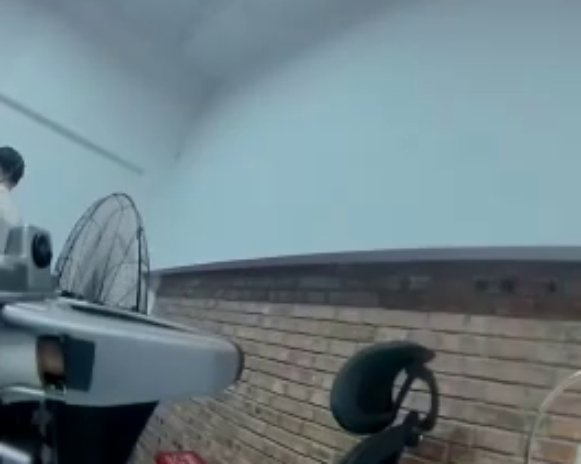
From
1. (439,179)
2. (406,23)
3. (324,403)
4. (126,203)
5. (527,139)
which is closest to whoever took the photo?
(527,139)

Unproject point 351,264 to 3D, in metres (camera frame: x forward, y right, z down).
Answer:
(1.165, 0.207, 0.113)

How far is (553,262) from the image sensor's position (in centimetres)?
64.5

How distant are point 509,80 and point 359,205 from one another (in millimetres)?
612

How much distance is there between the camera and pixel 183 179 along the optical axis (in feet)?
8.326

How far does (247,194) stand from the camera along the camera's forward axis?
167.1 centimetres

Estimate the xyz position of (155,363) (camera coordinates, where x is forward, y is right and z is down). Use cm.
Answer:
(13.0, -5.6, 4.9)

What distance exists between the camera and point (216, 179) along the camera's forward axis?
6.734 feet

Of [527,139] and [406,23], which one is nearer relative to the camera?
[527,139]

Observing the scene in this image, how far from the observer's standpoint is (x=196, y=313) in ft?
6.233

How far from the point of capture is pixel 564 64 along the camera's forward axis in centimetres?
73.9

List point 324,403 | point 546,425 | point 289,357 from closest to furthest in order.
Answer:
point 546,425, point 324,403, point 289,357

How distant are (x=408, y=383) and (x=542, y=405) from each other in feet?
1.125

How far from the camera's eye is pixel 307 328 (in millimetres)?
1199

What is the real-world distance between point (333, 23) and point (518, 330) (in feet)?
6.562

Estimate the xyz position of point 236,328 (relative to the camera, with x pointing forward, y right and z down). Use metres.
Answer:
(1.544, -0.259, 0.429)

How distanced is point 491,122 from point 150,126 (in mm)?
2595

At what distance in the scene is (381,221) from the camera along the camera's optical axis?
970 millimetres

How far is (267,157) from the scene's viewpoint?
5.543 ft

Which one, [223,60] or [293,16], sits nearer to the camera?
[293,16]

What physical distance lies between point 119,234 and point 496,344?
256.0 cm

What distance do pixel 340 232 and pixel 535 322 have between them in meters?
0.653

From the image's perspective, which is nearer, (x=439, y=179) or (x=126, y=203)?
(x=439, y=179)
